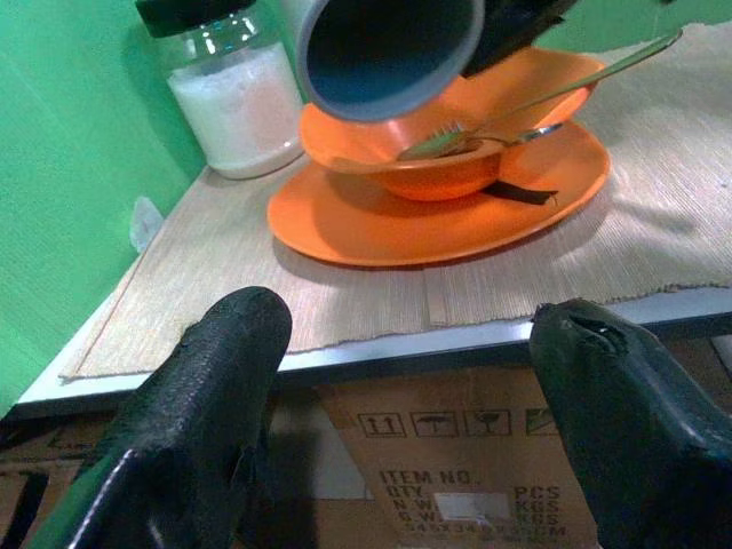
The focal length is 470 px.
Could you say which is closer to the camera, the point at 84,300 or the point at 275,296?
the point at 275,296

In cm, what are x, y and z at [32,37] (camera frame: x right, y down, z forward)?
(-23.2, -16.3, 31.0)

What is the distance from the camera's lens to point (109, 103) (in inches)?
14.36

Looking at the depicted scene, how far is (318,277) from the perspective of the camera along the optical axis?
293mm

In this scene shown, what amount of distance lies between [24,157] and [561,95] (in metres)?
0.336

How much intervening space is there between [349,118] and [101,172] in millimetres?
243

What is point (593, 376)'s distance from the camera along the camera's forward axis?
0.076 metres

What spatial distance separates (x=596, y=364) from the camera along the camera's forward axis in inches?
2.96

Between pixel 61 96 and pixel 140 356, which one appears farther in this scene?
pixel 61 96

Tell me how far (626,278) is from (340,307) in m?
0.151

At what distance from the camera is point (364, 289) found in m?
0.272

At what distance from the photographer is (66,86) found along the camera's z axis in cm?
33.0

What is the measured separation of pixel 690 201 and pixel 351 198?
211 mm

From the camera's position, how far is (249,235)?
0.354 m

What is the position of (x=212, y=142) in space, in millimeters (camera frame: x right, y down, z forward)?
(-147, -123, 419)

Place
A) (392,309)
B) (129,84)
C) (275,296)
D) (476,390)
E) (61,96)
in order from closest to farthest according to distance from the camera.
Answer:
(275,296) → (392,309) → (61,96) → (129,84) → (476,390)

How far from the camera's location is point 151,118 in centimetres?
40.6

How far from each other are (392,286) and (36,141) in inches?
10.22

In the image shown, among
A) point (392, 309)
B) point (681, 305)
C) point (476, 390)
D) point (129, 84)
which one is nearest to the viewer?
point (681, 305)

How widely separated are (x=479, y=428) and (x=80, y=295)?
41.1 cm

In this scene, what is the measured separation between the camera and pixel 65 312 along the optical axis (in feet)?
1.023

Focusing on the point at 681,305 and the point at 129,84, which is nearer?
the point at 681,305

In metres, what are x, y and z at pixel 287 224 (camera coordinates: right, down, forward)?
(-0.060, -0.036, 0.322)
